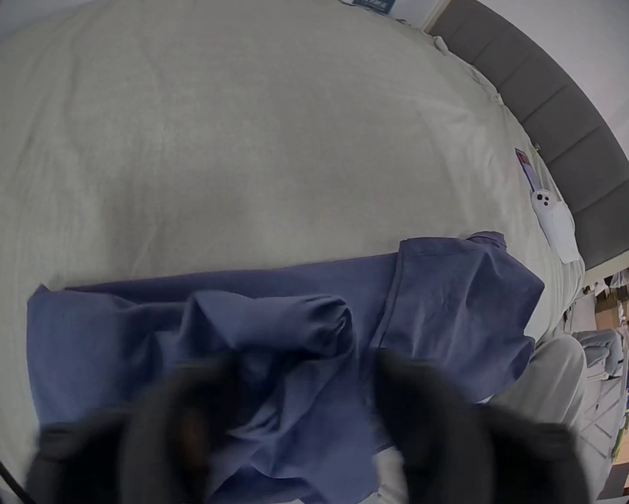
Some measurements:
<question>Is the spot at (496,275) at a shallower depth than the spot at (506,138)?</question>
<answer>Yes.</answer>
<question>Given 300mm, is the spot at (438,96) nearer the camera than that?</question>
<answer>No.</answer>
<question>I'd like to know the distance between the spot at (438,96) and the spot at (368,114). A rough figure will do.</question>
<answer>242mm.</answer>
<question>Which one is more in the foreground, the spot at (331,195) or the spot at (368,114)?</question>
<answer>The spot at (331,195).</answer>
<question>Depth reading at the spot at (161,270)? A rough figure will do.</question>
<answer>143mm.</answer>
